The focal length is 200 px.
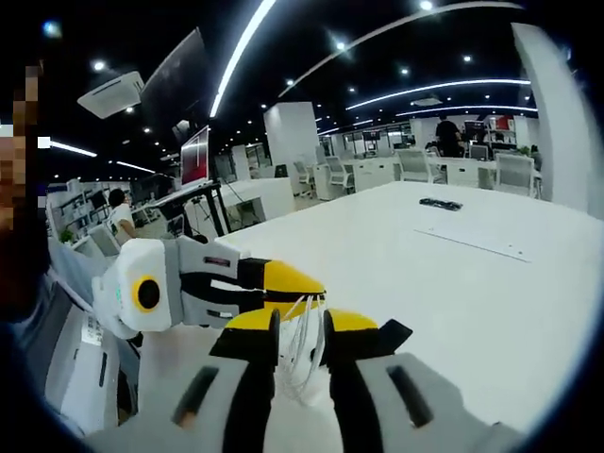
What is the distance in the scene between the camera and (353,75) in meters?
3.429

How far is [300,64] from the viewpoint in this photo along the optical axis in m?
2.855

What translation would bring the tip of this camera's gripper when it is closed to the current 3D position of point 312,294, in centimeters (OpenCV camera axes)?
(-0.3, -0.3, 1.4)

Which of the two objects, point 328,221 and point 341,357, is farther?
point 328,221

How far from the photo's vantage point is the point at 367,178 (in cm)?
295.2

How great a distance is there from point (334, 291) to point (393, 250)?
15.8 centimetres

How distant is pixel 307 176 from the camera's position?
4471 millimetres

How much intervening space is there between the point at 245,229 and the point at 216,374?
25.42 inches

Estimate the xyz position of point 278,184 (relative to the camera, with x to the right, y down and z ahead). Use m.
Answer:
(-0.252, -0.455, 2.213)

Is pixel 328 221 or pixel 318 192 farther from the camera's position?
pixel 318 192

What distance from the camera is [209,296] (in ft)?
0.481

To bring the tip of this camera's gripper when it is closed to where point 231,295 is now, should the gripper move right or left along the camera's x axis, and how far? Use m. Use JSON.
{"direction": "left", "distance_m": 0.069}

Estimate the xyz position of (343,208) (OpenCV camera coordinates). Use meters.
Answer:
(0.149, -0.059, 0.698)

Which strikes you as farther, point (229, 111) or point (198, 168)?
point (229, 111)

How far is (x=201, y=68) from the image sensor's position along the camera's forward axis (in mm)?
2178

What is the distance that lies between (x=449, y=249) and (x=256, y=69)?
3.991 m

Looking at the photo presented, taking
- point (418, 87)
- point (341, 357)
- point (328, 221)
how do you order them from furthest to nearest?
point (418, 87) > point (328, 221) > point (341, 357)

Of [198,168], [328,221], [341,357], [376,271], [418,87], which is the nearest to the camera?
[341,357]

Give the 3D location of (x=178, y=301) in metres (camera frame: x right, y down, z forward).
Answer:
(-0.101, 0.064, 0.133)

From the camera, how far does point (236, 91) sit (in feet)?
11.263

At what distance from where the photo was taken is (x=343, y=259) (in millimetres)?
378

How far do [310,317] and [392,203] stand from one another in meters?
0.546

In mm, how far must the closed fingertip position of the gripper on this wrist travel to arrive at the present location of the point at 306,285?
18

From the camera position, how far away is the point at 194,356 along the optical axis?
0.193m

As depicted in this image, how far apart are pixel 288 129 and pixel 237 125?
181.6 cm

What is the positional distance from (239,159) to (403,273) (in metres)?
5.711

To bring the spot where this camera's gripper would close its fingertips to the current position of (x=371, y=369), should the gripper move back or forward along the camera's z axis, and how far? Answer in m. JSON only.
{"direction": "back", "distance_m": 0.074}
